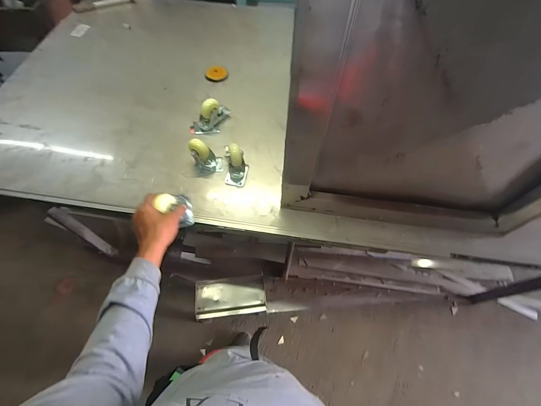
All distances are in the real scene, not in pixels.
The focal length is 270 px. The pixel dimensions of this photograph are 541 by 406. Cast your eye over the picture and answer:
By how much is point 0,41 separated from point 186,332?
1648 millimetres

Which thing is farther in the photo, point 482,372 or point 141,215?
point 482,372

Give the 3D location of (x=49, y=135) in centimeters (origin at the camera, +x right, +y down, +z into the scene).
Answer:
(-74.1, -22.7, 92.0)

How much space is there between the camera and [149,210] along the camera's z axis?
21.71 inches

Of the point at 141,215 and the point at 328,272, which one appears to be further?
the point at 328,272

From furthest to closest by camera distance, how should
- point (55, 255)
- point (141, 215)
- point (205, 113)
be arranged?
point (55, 255) > point (205, 113) > point (141, 215)

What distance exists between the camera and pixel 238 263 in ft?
4.867

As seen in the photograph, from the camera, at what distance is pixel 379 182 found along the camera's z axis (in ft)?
2.446

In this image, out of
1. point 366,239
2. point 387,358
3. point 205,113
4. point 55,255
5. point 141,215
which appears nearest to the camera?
point 141,215

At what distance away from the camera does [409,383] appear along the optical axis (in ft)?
4.075

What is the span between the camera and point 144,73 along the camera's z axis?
1069 millimetres

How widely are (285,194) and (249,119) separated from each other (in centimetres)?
39.4

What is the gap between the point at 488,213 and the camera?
735 millimetres

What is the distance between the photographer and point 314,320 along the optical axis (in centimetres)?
137.2

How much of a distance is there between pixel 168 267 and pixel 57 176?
0.740m

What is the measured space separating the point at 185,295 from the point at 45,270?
0.768m

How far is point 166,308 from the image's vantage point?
1.391 metres

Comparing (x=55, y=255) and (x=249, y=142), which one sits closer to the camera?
(x=249, y=142)

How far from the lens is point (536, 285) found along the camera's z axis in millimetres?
1070

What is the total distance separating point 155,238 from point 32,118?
80.3 centimetres

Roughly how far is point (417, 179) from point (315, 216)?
298 millimetres

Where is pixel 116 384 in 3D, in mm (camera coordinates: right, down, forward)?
(-200, 235, 356)

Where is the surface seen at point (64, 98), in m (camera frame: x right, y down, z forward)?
(-0.726, -0.368, 0.969)
